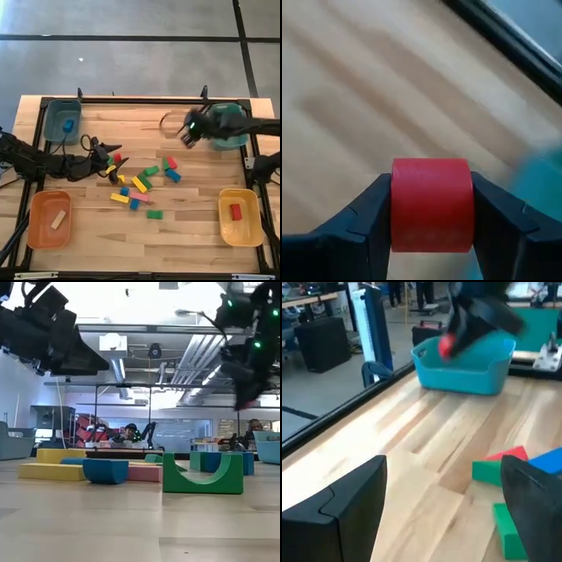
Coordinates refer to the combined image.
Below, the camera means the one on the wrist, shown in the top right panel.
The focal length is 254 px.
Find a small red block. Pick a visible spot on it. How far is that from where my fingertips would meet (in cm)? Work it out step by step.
Where the fingertips would meet: pixel (431, 183), depth ≈ 10.9 cm
Small red block: pixel (431, 204), depth ≈ 8.6 cm
Ahead = object depth − fingertip depth = 8.6 − 10.9 = -2.3 cm
Right of the fingertips ≈ -0.2 cm
Down from the fingertips ≈ 0.3 cm
Distance = √(ahead² + right² + down²) = √((-2.3)² + (-0.2)² + 0.3²) = 2.3 cm
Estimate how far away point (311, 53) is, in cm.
23.1
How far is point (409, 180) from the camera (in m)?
0.090
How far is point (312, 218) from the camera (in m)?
0.207
